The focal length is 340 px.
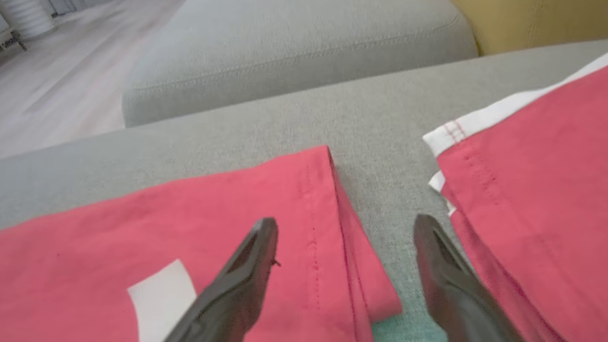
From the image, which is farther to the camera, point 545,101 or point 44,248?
point 44,248

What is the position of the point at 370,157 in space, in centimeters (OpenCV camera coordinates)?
(4.0, -0.8, 19.9)

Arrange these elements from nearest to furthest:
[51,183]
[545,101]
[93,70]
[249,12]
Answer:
1. [545,101]
2. [51,183]
3. [249,12]
4. [93,70]

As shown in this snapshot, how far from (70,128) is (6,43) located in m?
2.175

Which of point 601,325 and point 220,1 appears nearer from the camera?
point 601,325

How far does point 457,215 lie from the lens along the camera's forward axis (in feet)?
0.471

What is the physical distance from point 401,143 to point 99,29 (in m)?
2.933

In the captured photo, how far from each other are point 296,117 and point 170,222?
0.127m

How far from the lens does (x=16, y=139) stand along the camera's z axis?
4.527 feet

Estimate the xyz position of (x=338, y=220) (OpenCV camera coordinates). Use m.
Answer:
(0.015, 0.022, 0.145)

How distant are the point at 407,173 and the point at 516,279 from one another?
90 mm

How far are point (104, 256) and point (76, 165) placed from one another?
15.4 cm

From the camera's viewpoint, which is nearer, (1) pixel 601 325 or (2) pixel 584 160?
(1) pixel 601 325

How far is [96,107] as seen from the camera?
4.742 ft

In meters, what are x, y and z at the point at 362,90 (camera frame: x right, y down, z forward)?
(0.050, -0.067, 0.288)

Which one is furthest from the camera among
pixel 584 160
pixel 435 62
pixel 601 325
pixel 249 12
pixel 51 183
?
pixel 249 12

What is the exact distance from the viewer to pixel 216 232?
165 mm

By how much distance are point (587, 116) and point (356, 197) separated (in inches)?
4.14

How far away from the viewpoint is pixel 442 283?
77mm

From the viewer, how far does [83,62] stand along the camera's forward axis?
1.996 meters

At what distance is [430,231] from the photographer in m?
0.095

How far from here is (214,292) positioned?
0.262ft

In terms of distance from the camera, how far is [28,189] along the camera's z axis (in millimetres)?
270
